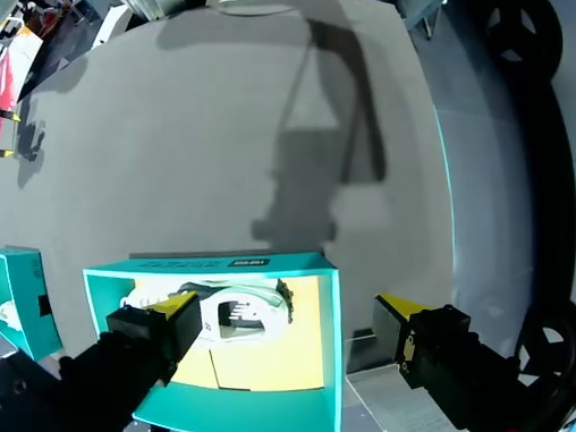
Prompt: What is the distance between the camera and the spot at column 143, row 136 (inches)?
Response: ~16.0in

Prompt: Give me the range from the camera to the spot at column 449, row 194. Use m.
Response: ~0.407m

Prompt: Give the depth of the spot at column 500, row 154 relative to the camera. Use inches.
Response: ~49.2in

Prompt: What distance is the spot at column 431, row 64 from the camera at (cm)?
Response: ~126.5cm

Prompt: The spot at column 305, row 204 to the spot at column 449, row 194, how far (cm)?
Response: ~29.8cm

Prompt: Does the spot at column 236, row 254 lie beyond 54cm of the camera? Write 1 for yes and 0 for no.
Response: 0

